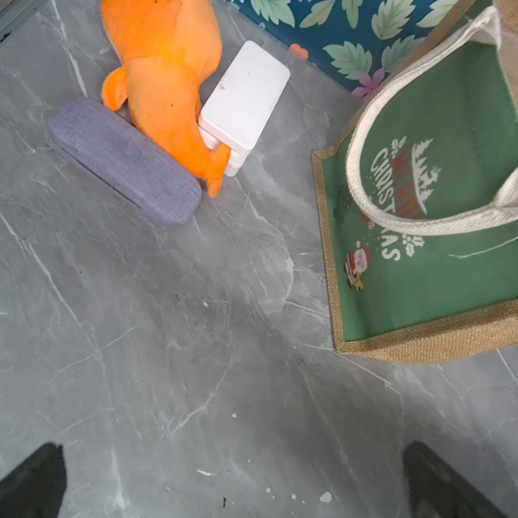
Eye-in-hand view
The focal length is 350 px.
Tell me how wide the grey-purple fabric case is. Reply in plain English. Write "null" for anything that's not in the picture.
Probably around 5.9 centimetres.
